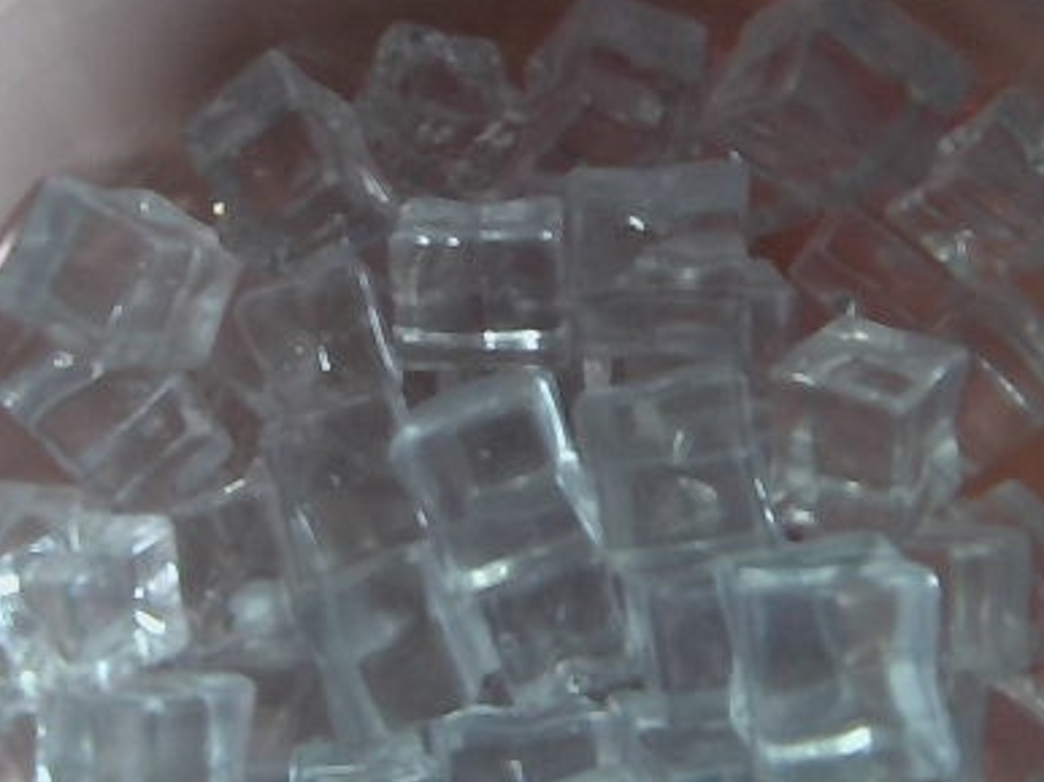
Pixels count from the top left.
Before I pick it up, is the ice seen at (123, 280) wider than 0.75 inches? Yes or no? Yes.
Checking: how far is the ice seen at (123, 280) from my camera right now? About 6.6 inches.
